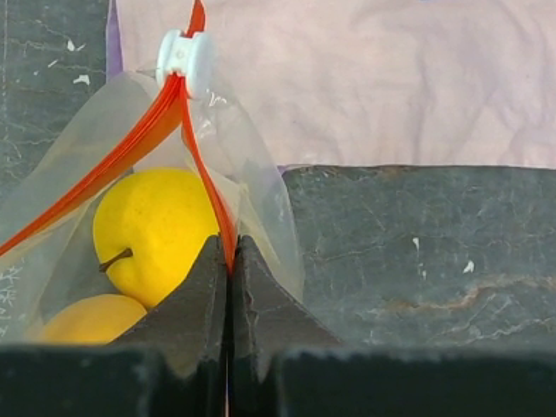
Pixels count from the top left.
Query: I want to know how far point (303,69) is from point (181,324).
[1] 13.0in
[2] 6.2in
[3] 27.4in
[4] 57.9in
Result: [1] 13.0in
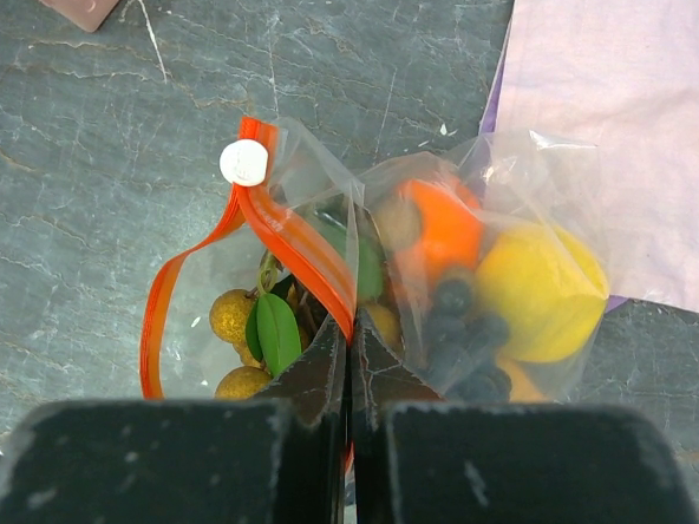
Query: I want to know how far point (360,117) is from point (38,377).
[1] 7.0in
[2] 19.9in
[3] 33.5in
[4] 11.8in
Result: [4] 11.8in
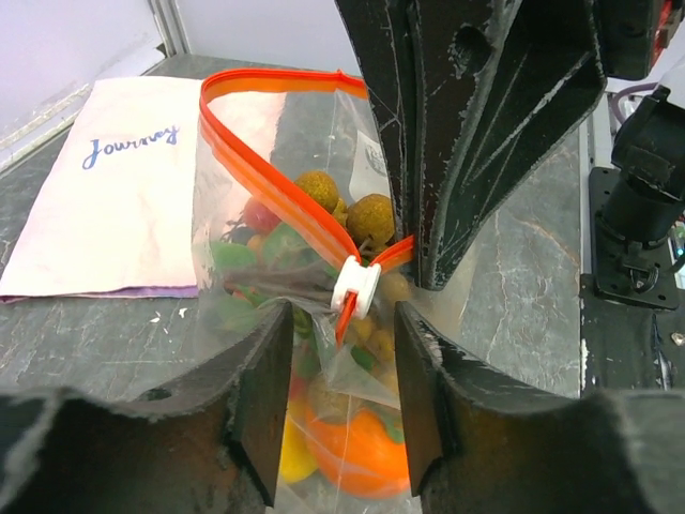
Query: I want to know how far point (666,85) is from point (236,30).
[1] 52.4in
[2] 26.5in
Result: [2] 26.5in
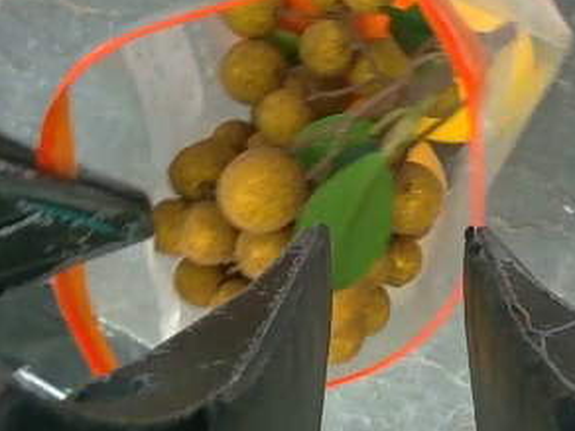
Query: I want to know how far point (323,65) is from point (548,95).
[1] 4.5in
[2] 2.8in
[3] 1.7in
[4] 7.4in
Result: [4] 7.4in
